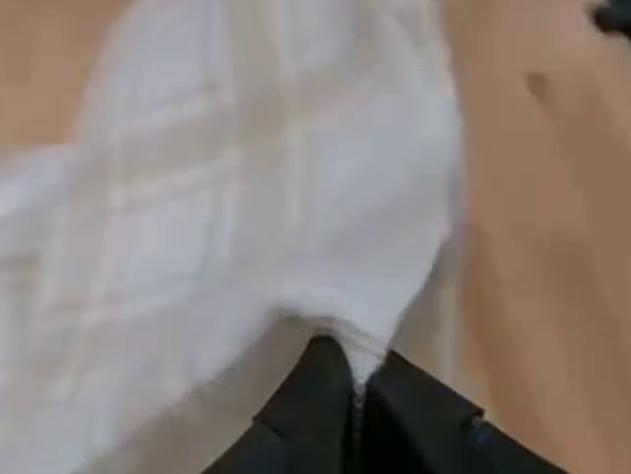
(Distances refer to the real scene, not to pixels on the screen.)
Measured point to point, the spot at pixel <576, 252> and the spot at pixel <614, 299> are 3.3 cm apart.
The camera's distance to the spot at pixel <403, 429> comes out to 7.3 cm.
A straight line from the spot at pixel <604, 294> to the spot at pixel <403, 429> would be 31.9 cm long.
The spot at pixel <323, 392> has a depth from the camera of 8.2 cm.
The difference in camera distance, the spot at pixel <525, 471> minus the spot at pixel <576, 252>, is -30.8 cm.
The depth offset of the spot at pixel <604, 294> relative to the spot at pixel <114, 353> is 7.7 cm.
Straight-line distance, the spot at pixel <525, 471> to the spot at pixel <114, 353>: 24.4 cm.
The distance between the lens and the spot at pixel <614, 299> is 35.5 cm.
